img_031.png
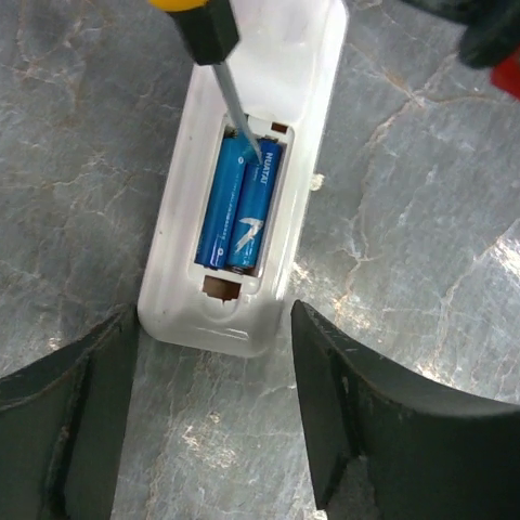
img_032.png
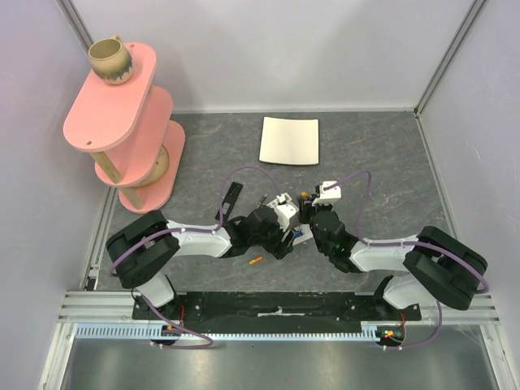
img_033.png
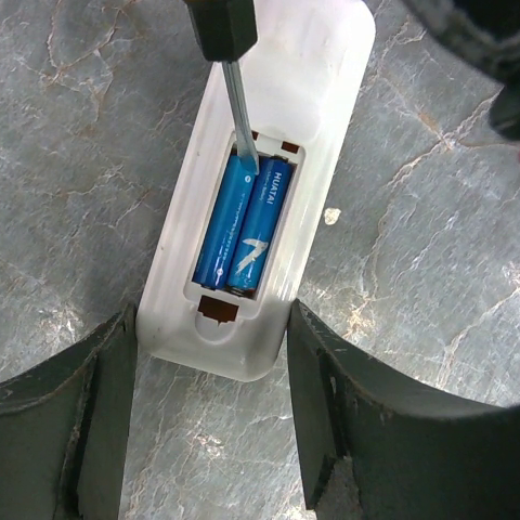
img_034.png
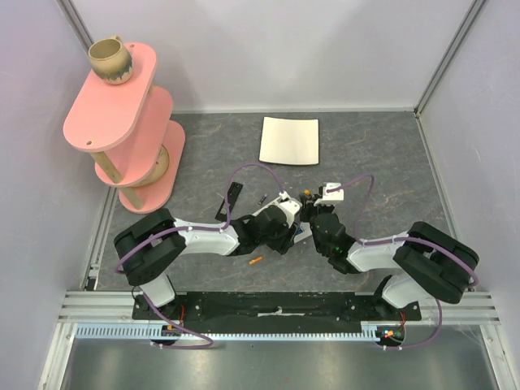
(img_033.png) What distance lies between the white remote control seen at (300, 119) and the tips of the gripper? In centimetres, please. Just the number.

7.2

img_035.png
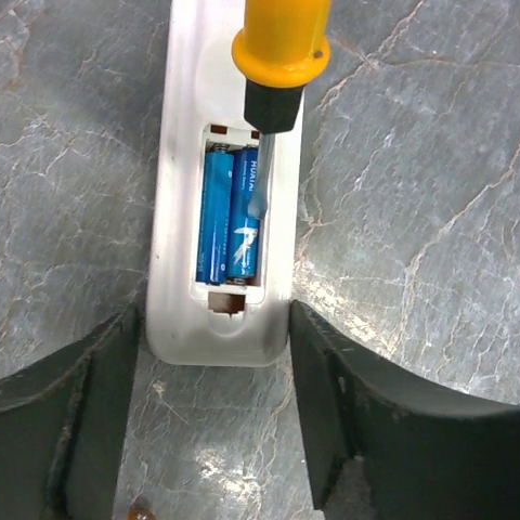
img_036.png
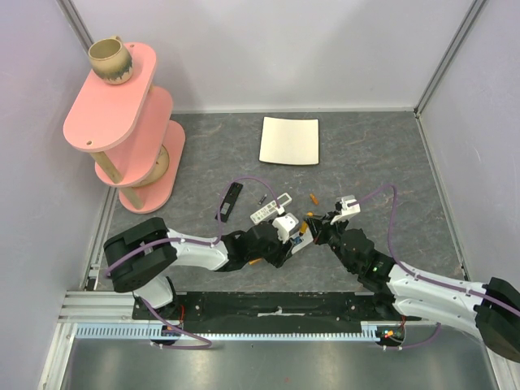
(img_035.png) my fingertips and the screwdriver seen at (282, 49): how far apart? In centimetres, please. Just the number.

9.3

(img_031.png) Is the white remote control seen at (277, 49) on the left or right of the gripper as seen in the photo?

right

